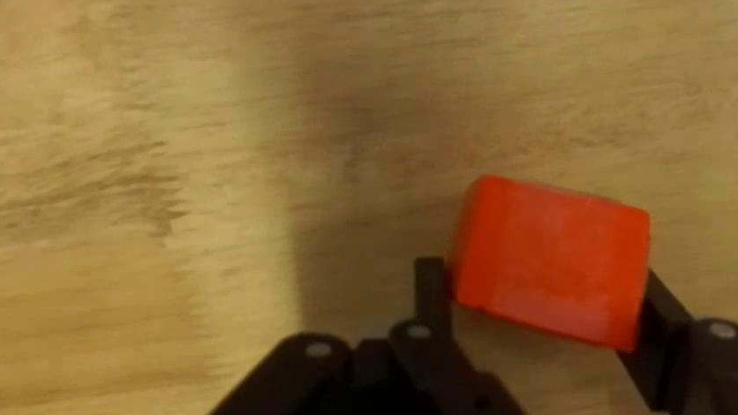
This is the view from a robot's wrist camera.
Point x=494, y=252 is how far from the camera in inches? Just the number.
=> 5.5
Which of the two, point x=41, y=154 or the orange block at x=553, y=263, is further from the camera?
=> point x=41, y=154
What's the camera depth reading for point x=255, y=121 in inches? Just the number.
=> 6.8
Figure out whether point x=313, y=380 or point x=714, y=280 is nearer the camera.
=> point x=313, y=380
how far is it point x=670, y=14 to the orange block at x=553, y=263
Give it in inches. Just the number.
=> 2.9
